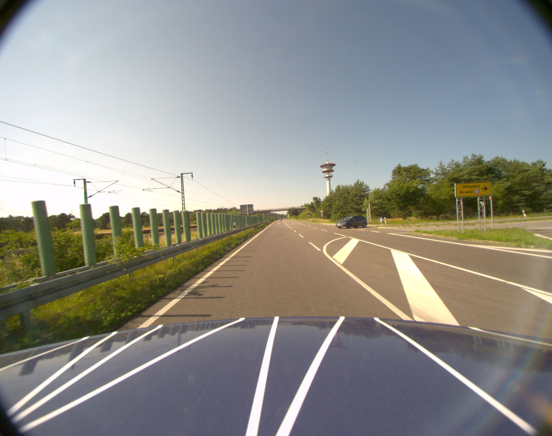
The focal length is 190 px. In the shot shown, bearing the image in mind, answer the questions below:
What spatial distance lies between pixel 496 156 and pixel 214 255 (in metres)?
58.6

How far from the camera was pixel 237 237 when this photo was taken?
16002mm

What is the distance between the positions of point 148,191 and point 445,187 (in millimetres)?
46045

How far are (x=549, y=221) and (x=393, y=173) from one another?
165 ft

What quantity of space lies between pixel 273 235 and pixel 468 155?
47.4 meters

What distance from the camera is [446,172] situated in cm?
3588

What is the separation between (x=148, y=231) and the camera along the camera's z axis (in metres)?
5.66

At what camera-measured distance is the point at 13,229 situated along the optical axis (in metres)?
27.3

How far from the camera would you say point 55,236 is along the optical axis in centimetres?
595

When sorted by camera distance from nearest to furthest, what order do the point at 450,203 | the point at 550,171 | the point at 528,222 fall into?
the point at 528,222 → the point at 450,203 → the point at 550,171

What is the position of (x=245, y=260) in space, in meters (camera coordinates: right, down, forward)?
(-1.27, 1.62, 7.81)

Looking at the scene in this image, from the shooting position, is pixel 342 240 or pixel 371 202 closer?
pixel 342 240

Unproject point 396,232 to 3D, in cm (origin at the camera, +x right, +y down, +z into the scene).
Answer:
(1041, 109, 1693)

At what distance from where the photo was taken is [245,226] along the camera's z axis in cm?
2099

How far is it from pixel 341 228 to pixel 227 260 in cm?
2068

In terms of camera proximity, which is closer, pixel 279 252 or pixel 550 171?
pixel 279 252

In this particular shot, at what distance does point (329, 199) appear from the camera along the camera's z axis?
207 feet

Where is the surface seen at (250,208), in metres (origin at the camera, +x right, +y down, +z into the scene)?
(-4.07, -1.75, 29.77)

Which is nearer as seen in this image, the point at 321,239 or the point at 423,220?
the point at 321,239

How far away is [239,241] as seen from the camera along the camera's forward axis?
13.5 meters

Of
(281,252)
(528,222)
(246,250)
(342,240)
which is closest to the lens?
(281,252)

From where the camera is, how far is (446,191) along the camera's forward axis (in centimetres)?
3181

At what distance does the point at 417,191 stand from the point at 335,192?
4060 cm
